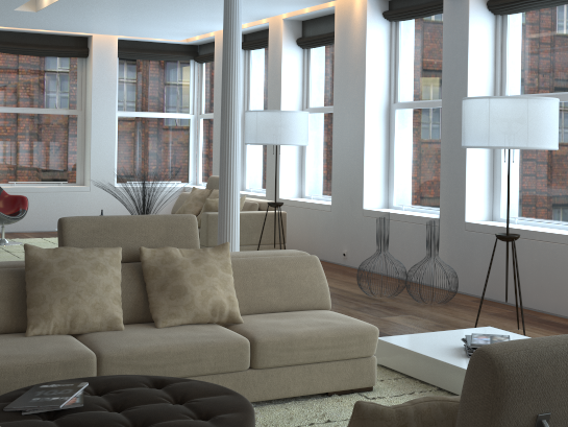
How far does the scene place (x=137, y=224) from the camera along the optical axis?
204 inches

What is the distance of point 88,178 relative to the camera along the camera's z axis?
14.4 meters

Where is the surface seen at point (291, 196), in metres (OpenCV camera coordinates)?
(0.10, -0.22, 12.10)

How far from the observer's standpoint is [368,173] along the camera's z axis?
10.2 metres

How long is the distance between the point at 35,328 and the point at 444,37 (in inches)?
217

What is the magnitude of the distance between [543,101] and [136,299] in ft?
10.5

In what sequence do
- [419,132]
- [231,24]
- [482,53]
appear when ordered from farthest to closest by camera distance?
[419,132] > [482,53] > [231,24]

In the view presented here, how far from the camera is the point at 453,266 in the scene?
8.79 m

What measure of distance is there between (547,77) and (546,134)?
1.87 meters

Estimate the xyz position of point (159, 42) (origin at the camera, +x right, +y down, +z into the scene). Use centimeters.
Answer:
(-201, -277, 1488)

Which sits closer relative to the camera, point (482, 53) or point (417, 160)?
point (482, 53)

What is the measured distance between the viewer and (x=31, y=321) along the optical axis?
15.2 ft

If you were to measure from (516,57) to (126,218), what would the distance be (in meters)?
4.71

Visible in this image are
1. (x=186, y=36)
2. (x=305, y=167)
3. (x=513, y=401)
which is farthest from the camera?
(x=186, y=36)

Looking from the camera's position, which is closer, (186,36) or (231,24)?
(231,24)

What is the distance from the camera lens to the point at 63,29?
1349cm

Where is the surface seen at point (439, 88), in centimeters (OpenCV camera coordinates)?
(162, -130, 953)

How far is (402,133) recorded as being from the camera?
10073 mm

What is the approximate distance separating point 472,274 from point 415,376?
11.0 feet

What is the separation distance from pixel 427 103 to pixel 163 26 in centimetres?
479

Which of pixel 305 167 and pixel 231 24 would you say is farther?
pixel 305 167

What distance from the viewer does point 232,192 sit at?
765 centimetres

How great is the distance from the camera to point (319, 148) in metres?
11.7
